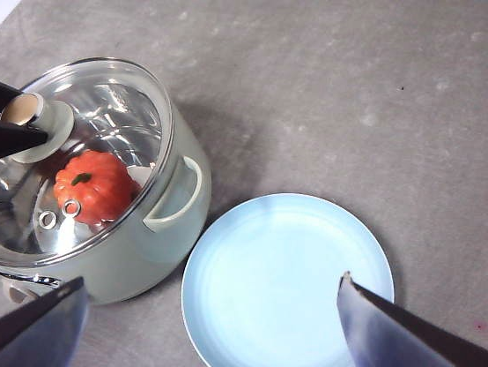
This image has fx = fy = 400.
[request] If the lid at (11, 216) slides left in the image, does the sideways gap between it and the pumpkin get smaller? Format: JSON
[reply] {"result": "no"}
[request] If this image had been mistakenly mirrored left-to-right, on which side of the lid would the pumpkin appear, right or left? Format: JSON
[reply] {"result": "left"}
